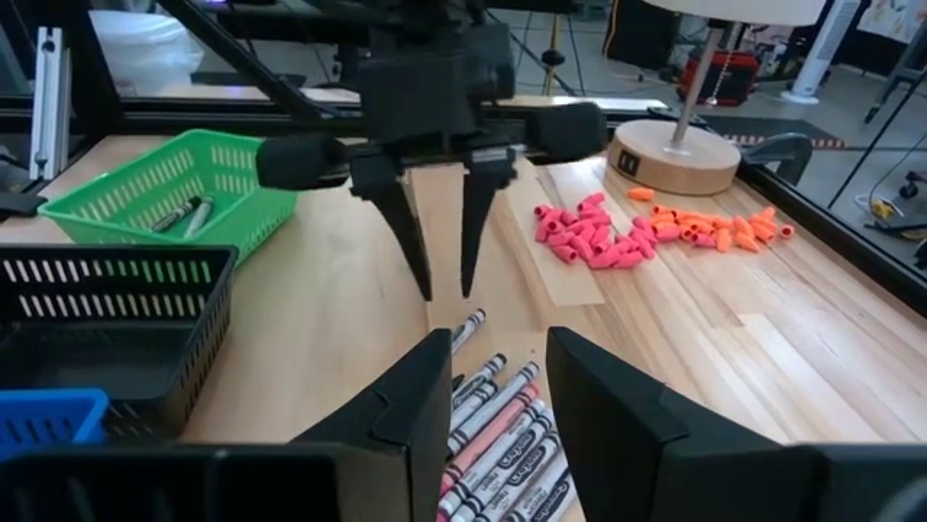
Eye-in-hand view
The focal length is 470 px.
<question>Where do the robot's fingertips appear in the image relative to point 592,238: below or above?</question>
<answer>Below.</answer>
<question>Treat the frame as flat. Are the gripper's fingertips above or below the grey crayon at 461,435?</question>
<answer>Above.</answer>
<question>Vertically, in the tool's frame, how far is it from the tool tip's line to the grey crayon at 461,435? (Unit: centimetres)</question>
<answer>Down: 11 cm.</answer>
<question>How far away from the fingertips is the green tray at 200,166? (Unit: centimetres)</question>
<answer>42 cm.</answer>
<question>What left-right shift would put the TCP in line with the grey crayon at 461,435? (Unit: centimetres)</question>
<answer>Left: 1 cm.</answer>
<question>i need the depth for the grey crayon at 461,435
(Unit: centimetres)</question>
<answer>25 cm.</answer>
